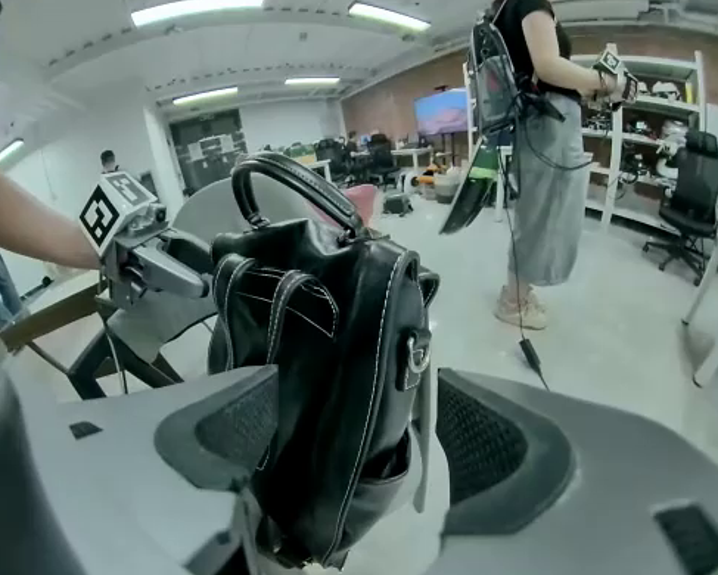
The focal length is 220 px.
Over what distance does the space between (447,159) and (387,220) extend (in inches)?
87.10

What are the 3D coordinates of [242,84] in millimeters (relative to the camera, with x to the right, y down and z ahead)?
(-2336, -4001, 3061)

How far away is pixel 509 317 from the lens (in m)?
1.039

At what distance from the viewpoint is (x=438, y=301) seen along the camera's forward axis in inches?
52.19

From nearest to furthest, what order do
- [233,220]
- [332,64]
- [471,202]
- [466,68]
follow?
[233,220], [471,202], [466,68], [332,64]

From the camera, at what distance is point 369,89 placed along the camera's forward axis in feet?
13.512

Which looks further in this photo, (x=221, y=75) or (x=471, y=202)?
(x=221, y=75)

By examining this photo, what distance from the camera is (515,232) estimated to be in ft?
2.483

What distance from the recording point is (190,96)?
2633mm

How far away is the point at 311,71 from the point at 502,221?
15.731 feet

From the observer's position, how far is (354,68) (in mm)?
3658

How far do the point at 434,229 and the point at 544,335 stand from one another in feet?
5.142

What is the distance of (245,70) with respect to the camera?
2.796 metres

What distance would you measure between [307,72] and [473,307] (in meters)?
5.360

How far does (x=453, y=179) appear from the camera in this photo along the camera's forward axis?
261.4 cm

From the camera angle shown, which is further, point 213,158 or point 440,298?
point 213,158

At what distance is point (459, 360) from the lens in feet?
3.140

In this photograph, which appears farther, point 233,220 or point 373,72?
point 373,72

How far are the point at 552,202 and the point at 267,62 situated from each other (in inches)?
196.91

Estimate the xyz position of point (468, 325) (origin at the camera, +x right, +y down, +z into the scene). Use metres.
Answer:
(0.569, 0.205, 1.113)

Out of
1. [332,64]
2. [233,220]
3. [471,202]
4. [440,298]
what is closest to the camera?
[233,220]

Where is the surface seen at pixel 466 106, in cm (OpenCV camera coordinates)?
(175.8, -281.6, 268.4)

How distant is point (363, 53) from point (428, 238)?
4220 mm
